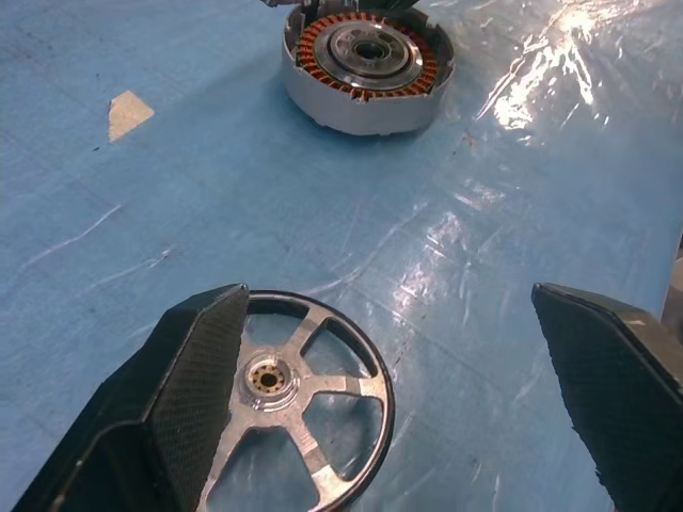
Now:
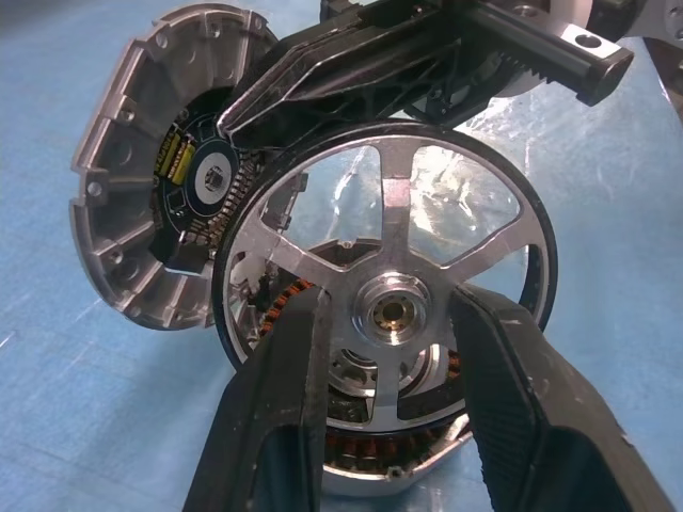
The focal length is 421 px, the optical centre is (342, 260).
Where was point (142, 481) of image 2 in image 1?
[212, 101]
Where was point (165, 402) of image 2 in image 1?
[234, 72]
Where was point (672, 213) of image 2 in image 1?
[670, 86]
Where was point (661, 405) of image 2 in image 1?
[573, 179]
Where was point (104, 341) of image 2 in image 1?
[202, 35]
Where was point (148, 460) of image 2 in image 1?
[218, 93]
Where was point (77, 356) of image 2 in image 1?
[185, 38]
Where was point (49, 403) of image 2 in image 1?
[165, 54]
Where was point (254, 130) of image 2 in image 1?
out of view
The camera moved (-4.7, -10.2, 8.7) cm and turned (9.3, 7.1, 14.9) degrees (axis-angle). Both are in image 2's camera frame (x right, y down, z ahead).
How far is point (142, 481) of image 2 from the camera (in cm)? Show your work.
In image 1: (212, 101)
Lens distortion: small
Without the rotation = (212, 101) rotated by (-9.3, -7.1, -14.9) degrees = (131, 214)
Parallax in y = 214 − 481 = -267 px
Pixels from centre = 214 − 260 = -46 px
Depth = (focal length × move down − pixels from centre × move ahead) / parallax = (421 × (-10.2) − (-46) × 8.7) / (-267) = (-4294.2 − (-400.2)) / (-267) = -3894 / (-267) = 14.6 cm
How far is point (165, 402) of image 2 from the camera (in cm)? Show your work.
In image 1: (234, 72)
Lens distortion: small
Without the rotation = (234, 72) rotated by (-9.3, -7.1, -14.9) degrees = (147, 182)
Parallax in y = 182 − 402 = -220 px
Pixels from centre = 182 − 260 = -78 px
Depth = (focal length × move down − pixels from centre × move ahead) / parallax = (421 × (-10.2) − (-78) × 8.7) / (-220) = (-4294.2 − (-678.6)) / (-220) = -3615.6 / (-220) = 16.4 cm
